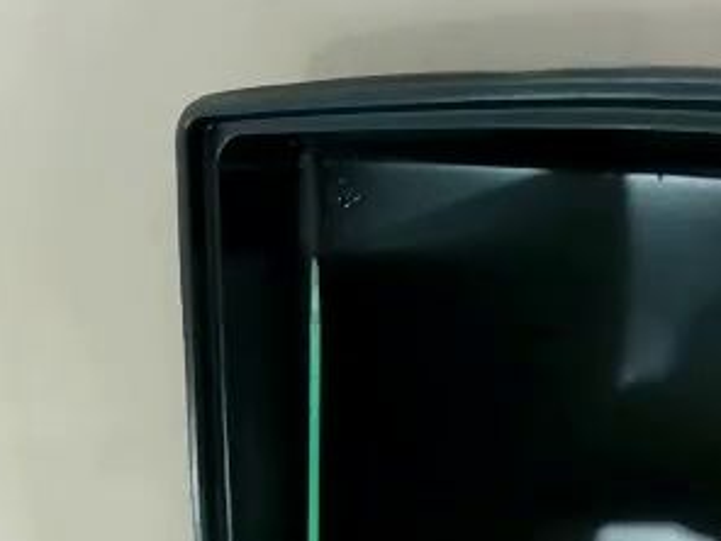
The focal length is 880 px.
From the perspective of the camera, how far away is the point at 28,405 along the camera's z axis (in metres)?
0.310

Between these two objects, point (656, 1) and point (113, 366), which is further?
point (113, 366)

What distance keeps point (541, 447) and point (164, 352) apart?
0.407 feet

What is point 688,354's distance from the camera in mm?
155

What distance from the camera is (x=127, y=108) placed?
0.250 m

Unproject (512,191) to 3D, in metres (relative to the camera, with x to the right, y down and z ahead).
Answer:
(0.031, -0.016, 0.175)

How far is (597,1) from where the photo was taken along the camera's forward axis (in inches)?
6.31

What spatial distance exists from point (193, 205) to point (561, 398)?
8.9 centimetres

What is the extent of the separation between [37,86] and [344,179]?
13.9cm

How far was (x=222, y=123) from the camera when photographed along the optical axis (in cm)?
18.5

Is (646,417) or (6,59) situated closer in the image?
(646,417)

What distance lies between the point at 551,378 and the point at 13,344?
0.716 ft

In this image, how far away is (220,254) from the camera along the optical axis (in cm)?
19.2

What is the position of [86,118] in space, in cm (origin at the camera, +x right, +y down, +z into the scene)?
(-8.5, -5.0, 26.4)

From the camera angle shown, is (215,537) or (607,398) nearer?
(607,398)

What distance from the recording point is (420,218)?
189mm

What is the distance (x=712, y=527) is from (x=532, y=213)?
71 mm

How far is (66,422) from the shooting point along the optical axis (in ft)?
0.961

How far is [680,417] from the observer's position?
15.6 cm

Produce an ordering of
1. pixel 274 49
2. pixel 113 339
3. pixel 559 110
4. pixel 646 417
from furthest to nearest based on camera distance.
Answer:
pixel 113 339 > pixel 274 49 > pixel 646 417 > pixel 559 110

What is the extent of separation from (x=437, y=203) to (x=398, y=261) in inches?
0.65

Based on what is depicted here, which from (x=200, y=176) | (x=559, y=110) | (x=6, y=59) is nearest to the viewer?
(x=559, y=110)

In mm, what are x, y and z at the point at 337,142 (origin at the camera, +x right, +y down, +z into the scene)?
(-5, -28, 189)
